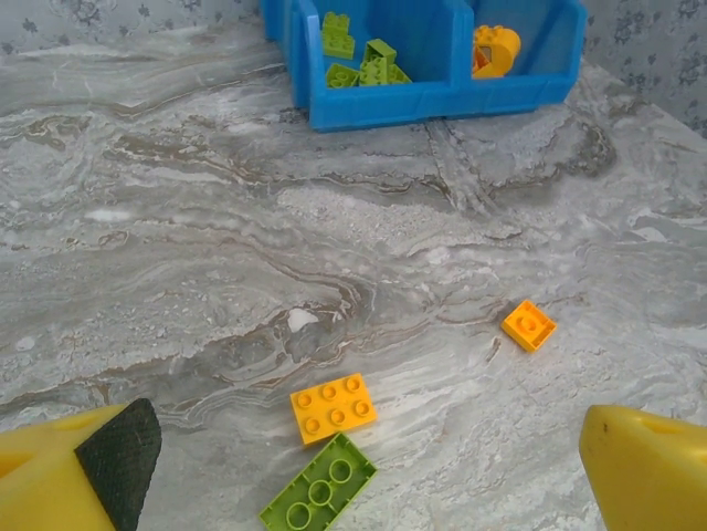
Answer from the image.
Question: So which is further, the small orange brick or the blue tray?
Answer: The blue tray

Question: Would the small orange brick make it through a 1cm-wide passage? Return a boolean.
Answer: False

